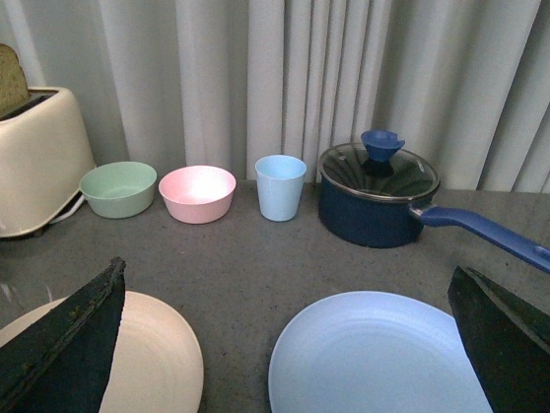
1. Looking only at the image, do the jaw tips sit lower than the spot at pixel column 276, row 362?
No.
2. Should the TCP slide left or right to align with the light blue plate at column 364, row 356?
Right.
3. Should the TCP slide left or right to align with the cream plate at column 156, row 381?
Left.
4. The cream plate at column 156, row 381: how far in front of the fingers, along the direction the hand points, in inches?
Approximately 5.6 in.
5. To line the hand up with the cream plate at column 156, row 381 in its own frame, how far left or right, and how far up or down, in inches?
Left: 3.7 in, down: 10.2 in.
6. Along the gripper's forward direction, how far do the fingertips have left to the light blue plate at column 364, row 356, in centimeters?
Approximately 17.7 cm.
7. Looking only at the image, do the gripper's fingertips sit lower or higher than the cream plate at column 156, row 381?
Higher.
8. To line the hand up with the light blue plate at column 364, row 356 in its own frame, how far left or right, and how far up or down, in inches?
Right: 4.1 in, down: 10.5 in.
